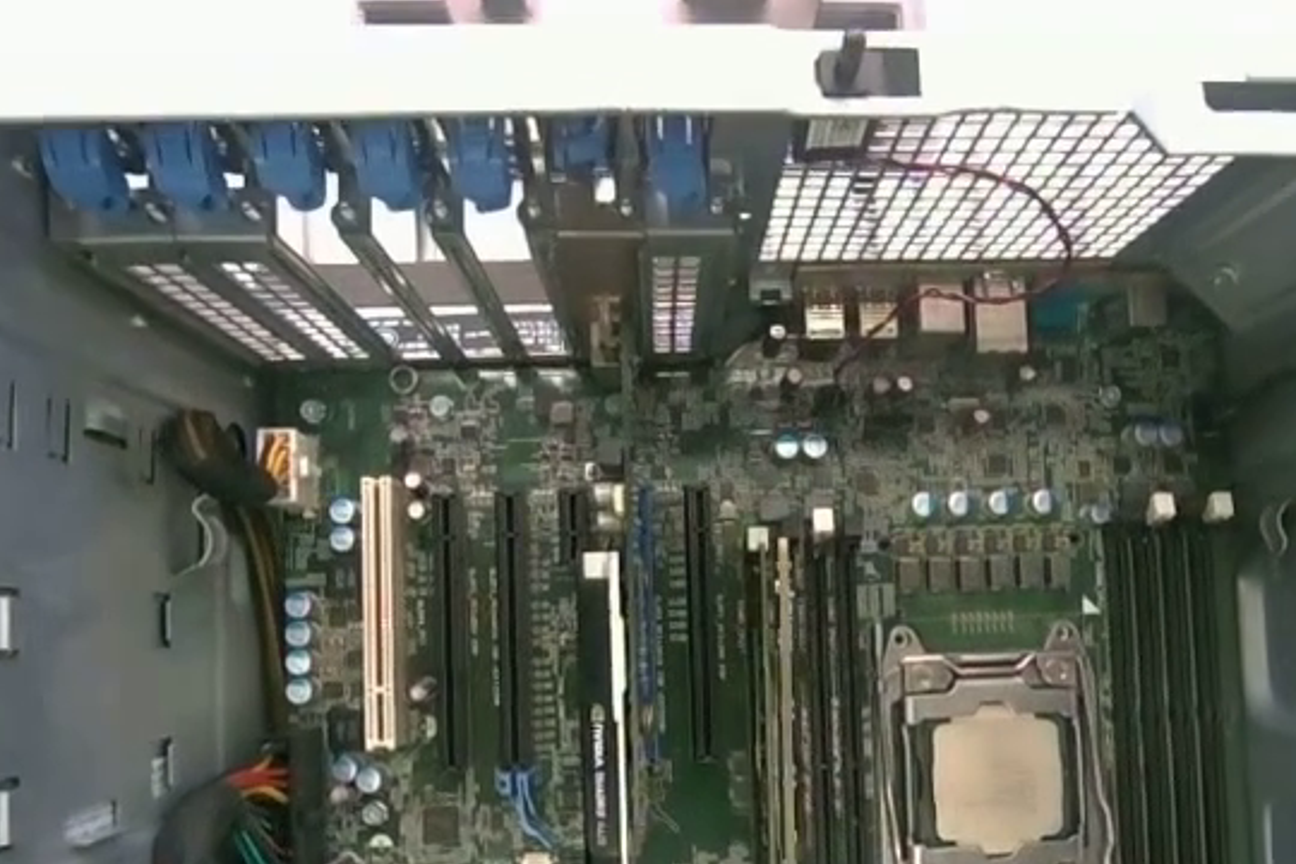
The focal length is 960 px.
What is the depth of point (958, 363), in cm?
32.6
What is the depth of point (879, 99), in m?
0.17
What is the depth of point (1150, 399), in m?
0.33
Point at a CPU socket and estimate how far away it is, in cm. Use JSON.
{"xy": [992, 798], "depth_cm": 31.2}
